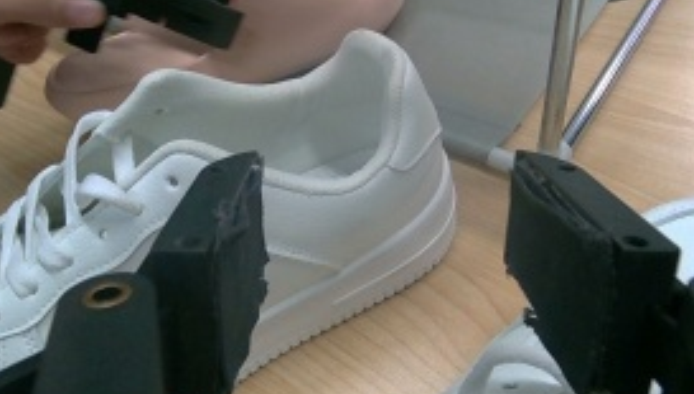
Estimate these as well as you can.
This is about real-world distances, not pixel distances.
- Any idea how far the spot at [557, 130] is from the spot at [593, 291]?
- It's about 19.9 centimetres.
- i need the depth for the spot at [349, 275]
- Roughly 22.4 centimetres from the viewpoint.
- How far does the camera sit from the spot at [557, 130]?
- Looks like 25.7 centimetres.
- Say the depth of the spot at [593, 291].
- About 7.4 centimetres from the camera.
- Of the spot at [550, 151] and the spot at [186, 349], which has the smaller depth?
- The spot at [186, 349] is closest.
